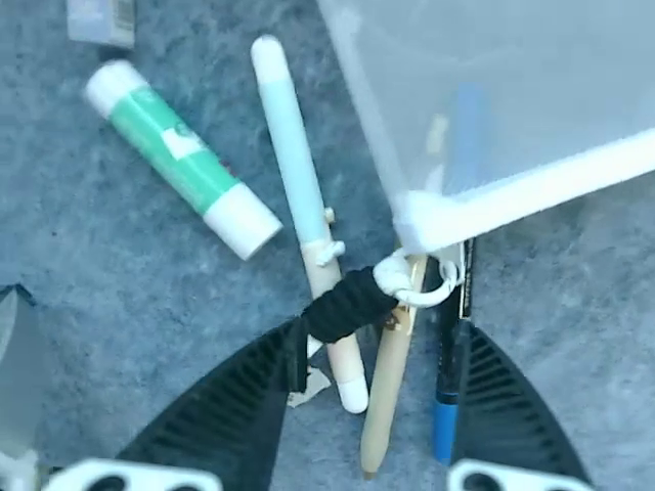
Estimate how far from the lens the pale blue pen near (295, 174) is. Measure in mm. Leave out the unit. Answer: 163
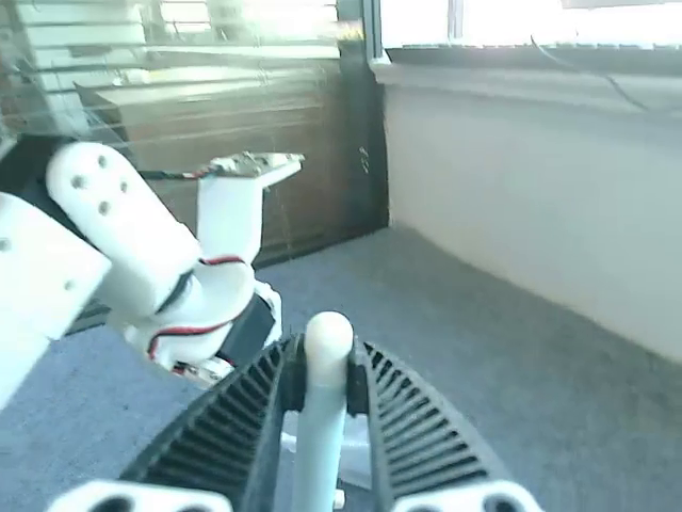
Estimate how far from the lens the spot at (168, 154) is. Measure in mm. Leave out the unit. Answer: 702
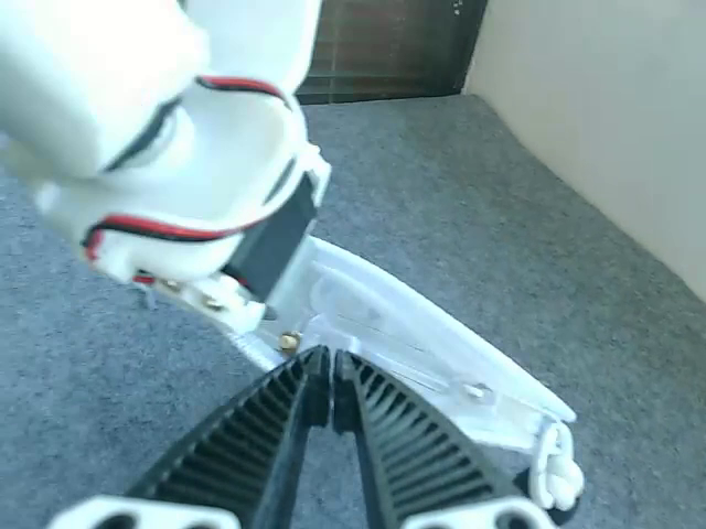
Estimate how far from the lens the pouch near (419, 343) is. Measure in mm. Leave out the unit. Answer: 157
